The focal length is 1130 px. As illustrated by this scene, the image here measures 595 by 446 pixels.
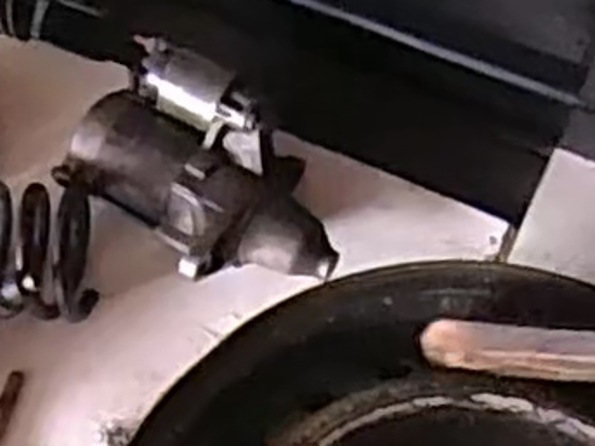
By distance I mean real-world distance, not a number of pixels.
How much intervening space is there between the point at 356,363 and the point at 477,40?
0.34 m

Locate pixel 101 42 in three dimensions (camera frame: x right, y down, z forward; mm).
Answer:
(-146, -134, 831)

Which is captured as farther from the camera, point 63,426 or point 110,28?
point 110,28

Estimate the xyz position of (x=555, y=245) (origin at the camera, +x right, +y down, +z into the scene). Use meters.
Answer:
(0.179, 0.015, 0.791)

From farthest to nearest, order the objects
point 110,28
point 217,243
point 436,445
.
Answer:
point 110,28 → point 217,243 → point 436,445

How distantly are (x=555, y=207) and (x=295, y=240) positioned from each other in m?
0.19

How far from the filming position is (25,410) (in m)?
0.75

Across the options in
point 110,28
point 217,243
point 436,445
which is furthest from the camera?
point 110,28

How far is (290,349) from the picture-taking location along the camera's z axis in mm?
611

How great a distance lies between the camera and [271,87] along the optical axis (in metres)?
0.83

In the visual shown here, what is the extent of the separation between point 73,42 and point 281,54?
6.14 inches

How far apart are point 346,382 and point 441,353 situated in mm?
54

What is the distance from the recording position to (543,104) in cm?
78.4

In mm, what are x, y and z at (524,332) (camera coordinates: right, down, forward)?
(115, 55, 581)

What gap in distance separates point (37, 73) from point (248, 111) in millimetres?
217

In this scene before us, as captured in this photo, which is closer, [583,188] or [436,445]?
[436,445]

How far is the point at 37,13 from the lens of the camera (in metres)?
0.83

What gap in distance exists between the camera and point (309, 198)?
2.635ft

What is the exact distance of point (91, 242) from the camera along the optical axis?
0.78 metres

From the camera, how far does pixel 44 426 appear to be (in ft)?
2.45

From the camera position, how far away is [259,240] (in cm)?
73.3

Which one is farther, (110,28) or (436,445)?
(110,28)

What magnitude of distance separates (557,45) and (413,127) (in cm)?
13.0
